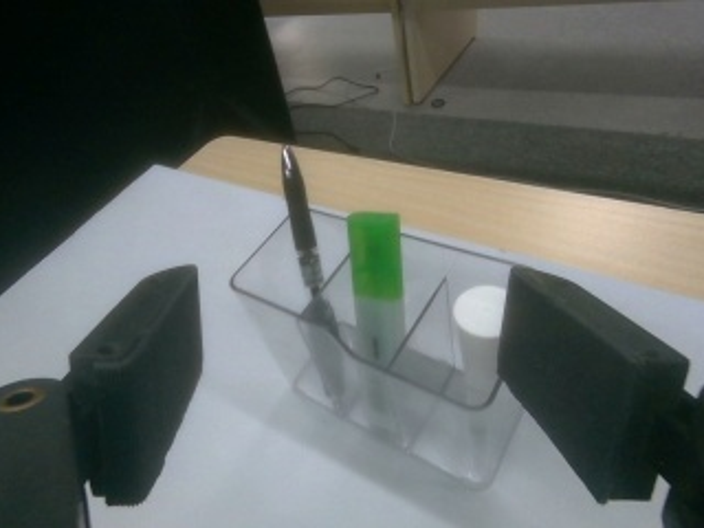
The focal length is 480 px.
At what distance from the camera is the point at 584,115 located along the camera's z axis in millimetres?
1545

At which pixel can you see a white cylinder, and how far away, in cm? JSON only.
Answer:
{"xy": [482, 324], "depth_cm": 19.9}

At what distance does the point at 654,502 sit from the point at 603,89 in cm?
168.9

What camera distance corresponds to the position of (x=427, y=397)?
0.190 meters

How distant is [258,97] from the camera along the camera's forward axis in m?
1.414

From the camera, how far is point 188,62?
1277 mm

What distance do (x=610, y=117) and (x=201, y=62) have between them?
122.7 cm

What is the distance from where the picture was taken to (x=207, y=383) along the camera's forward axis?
314 millimetres

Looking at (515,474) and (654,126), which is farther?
(654,126)

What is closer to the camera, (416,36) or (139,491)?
(139,491)

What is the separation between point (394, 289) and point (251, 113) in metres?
1.351

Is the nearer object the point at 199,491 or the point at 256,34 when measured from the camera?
the point at 199,491

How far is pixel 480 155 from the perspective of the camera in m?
1.516

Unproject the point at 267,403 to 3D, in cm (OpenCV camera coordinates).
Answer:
(-5.3, 8.7, 29.5)

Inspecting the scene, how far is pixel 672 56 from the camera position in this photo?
1680 millimetres

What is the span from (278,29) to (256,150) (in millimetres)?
2369

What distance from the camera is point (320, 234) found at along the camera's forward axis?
0.829 feet

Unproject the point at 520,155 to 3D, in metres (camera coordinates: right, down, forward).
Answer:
(0.498, -0.325, 1.479)
